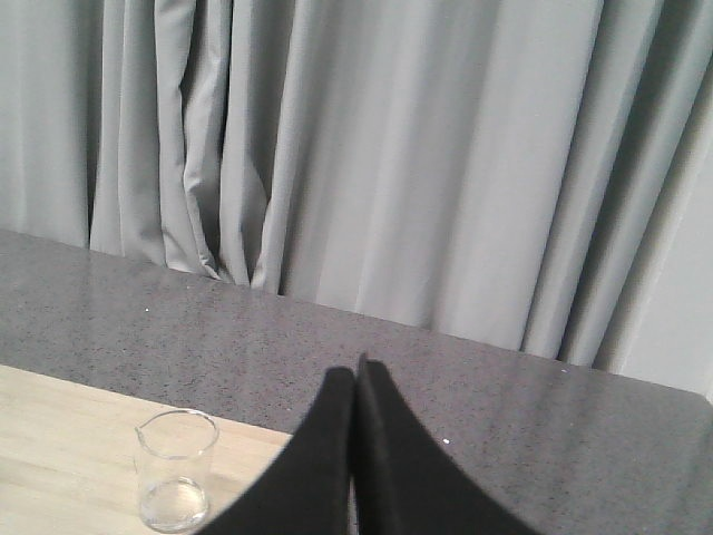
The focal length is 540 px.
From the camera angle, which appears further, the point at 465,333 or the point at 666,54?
the point at 465,333

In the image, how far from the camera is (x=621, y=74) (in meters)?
0.633

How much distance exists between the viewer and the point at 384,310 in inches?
30.21

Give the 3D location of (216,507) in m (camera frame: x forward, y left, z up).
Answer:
(0.378, 0.099, -0.173)

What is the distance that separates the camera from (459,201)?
727 mm

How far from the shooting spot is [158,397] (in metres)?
0.508

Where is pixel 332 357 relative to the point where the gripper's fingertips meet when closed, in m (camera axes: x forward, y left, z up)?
(0.519, 0.033, -0.086)

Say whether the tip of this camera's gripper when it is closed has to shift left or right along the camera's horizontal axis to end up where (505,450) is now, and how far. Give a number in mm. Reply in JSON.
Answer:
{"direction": "right", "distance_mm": 139}

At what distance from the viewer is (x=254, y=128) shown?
70.9cm

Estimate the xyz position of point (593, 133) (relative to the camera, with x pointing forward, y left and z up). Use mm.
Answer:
(659, -279, 147)

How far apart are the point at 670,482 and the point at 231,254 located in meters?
0.577

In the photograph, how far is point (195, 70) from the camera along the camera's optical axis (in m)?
0.700

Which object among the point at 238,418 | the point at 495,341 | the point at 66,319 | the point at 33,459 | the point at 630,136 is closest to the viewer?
the point at 33,459

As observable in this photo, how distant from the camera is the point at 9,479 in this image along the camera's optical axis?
0.364 m

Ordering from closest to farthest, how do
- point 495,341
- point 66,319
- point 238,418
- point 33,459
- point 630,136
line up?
point 33,459 < point 238,418 < point 66,319 < point 630,136 < point 495,341

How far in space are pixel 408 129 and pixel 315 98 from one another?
12.8 cm

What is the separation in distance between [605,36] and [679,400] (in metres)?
0.458

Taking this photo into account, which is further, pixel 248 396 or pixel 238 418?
pixel 248 396

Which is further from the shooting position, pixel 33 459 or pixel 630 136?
pixel 630 136

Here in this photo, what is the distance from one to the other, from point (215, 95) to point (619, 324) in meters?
0.610

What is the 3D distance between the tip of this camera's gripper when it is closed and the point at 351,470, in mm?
27

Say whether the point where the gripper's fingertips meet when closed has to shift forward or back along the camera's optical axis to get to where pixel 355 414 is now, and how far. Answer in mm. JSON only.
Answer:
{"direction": "back", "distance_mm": 23}

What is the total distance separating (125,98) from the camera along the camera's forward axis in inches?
28.00

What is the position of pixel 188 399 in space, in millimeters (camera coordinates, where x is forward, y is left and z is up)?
(514, 161, -134)

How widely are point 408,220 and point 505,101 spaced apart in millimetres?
189

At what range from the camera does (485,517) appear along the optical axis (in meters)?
0.064

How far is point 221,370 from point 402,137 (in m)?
0.352
